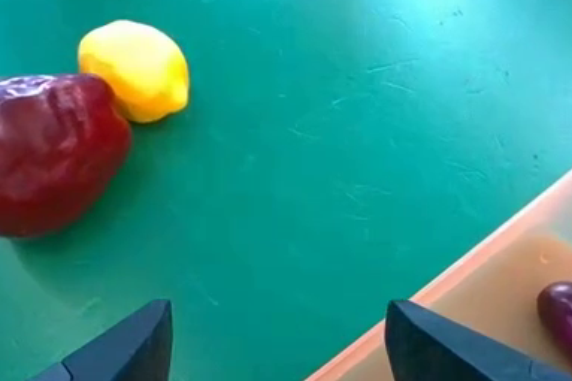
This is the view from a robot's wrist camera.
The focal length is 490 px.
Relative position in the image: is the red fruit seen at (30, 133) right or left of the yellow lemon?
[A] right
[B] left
[B]

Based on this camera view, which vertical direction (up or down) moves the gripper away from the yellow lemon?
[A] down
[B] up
[A]

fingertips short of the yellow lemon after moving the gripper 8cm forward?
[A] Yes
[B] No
[A]

